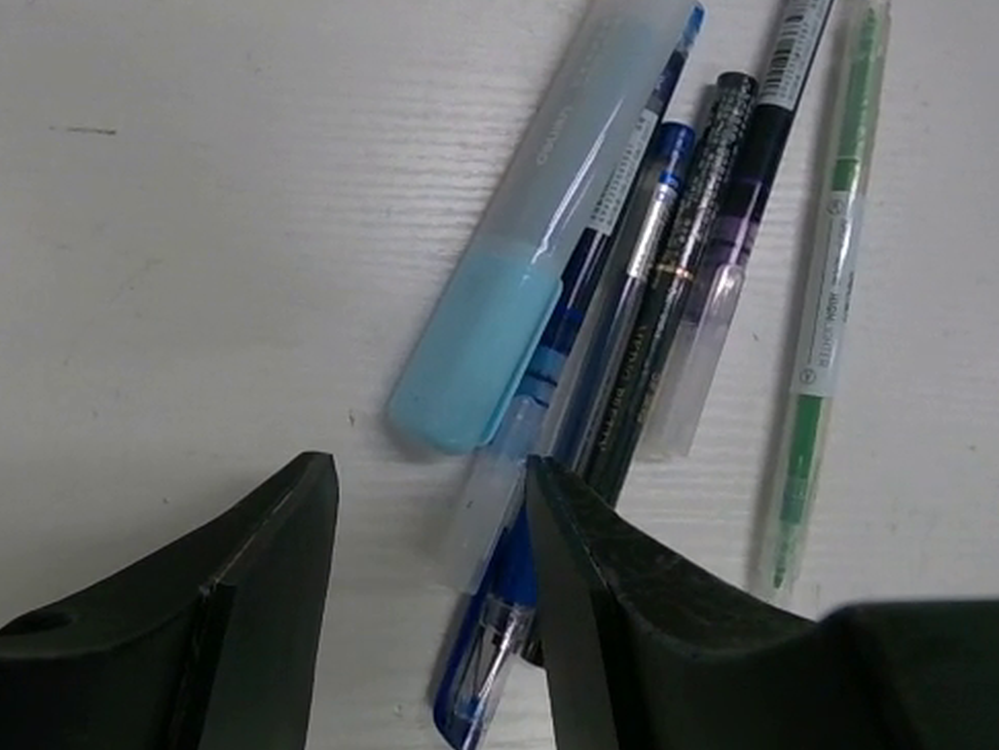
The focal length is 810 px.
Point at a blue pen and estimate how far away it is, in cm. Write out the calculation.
Position in the image: (484, 504)
Endpoints: (450, 586), (672, 53)
Size in the image = √((672 − 450)² + (586 − 53)²) = 577 px
Real size ≈ 12.8 cm
Depth = focal length × real size ÷ size in the image = 810 × 12.8 ÷ 577 = 18.0 cm
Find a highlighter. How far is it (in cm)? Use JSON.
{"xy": [465, 366], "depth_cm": 16.3}
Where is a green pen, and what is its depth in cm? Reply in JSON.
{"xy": [827, 301], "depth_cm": 18.6}
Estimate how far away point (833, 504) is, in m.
0.19
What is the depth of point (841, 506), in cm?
19.4
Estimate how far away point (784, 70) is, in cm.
18.3
